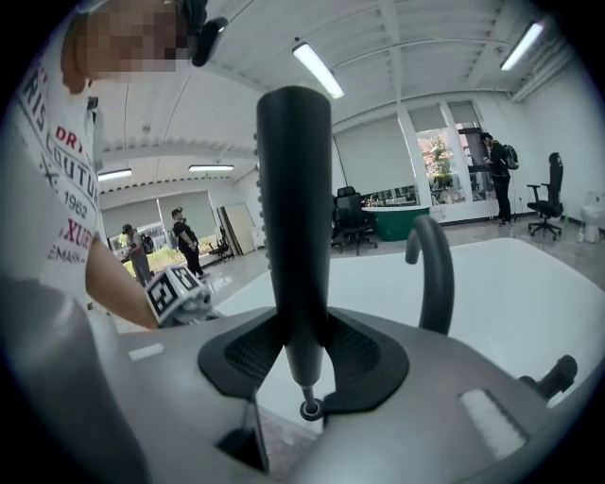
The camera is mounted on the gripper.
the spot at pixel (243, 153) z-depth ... 3.29 metres
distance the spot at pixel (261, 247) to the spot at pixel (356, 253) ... 3.43 metres
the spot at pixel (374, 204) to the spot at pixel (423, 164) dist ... 1.41 metres
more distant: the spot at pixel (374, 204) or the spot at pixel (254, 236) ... The spot at pixel (254, 236)
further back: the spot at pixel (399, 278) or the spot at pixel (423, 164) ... The spot at pixel (423, 164)
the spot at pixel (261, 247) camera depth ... 4.74 metres
